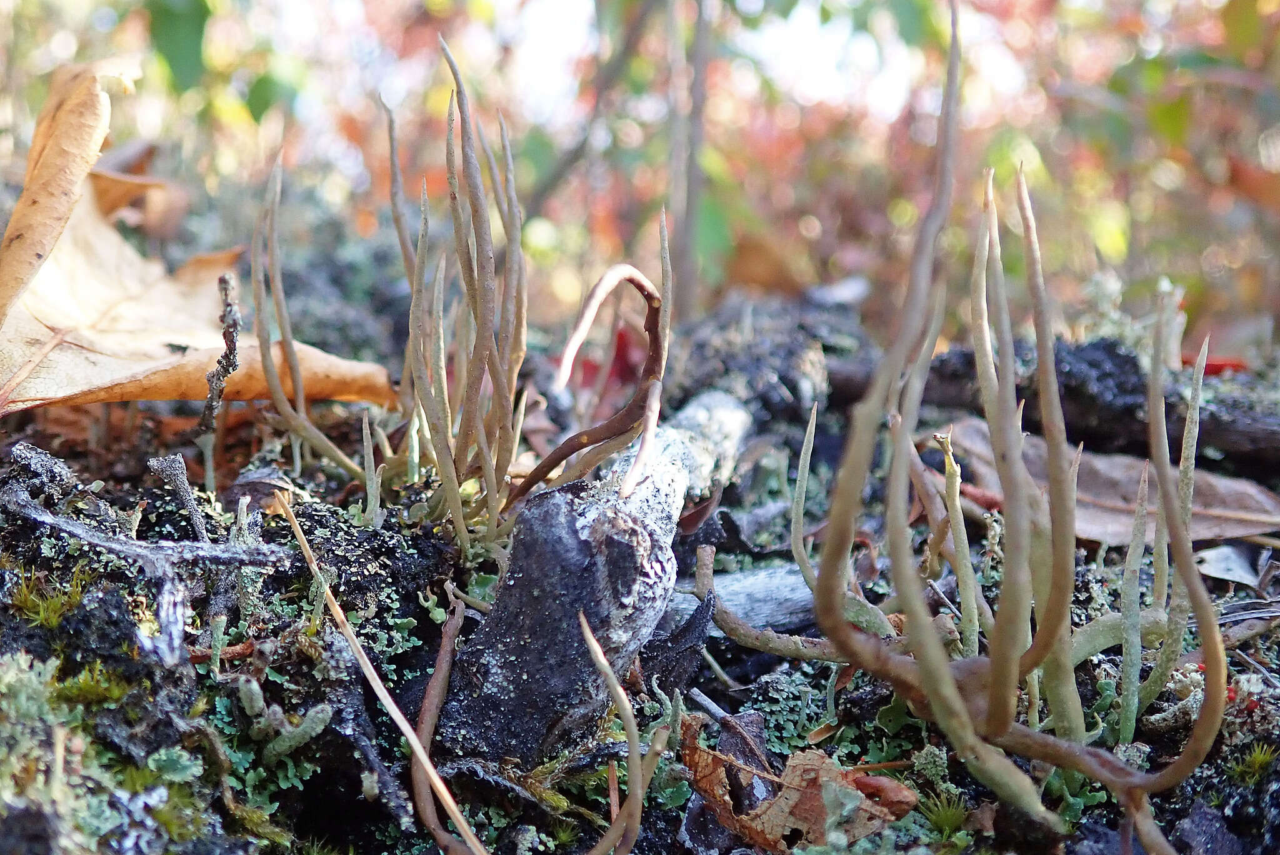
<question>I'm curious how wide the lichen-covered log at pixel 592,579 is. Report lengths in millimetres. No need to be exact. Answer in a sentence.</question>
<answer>Side to side, the width of the lichen-covered log at pixel 592,579 is about 18 millimeters.</answer>
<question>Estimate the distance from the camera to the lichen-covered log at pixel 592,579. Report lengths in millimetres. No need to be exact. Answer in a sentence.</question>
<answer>The depth at the lichen-covered log at pixel 592,579 is 138 millimeters.</answer>
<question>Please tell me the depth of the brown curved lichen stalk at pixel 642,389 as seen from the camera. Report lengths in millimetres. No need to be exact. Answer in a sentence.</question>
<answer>The image puts the brown curved lichen stalk at pixel 642,389 at a depth of 148 millimeters.</answer>
